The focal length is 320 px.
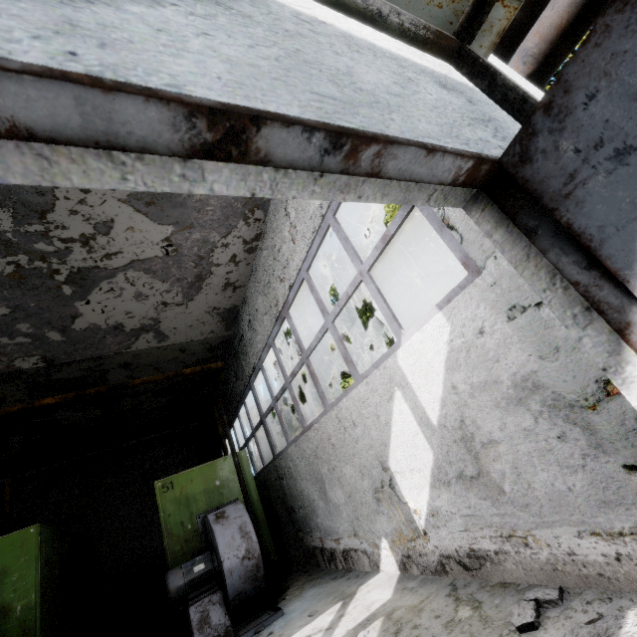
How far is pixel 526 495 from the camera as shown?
2.97 m

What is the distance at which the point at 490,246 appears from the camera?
293cm

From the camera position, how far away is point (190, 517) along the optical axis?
6.75 meters

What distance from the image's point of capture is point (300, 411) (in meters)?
7.20

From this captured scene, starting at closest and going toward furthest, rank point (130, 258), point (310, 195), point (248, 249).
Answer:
point (310, 195) < point (130, 258) < point (248, 249)

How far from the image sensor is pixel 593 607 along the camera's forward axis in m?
2.41

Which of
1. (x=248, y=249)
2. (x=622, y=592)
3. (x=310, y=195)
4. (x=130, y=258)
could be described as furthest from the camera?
(x=248, y=249)

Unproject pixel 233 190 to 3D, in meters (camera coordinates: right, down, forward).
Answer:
(-0.20, -0.30, 0.74)

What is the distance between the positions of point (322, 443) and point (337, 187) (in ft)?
20.2

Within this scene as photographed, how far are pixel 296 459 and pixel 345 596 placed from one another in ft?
9.95

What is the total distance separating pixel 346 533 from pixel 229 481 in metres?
2.95

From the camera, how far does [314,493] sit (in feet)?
23.0

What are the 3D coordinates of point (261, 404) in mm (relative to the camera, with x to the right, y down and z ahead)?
(-1737, 2612, 9664)

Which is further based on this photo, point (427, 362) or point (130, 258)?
point (130, 258)

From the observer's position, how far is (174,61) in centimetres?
60

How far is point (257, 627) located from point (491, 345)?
19.2 feet

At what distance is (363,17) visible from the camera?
46.9 inches

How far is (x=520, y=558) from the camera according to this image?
3113 mm

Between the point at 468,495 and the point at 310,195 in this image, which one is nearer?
the point at 310,195

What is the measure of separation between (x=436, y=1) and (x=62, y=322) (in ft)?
29.2

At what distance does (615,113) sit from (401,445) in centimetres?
426

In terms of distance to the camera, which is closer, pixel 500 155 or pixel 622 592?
pixel 500 155

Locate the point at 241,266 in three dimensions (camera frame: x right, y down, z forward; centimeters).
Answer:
(-198, -134, 816)
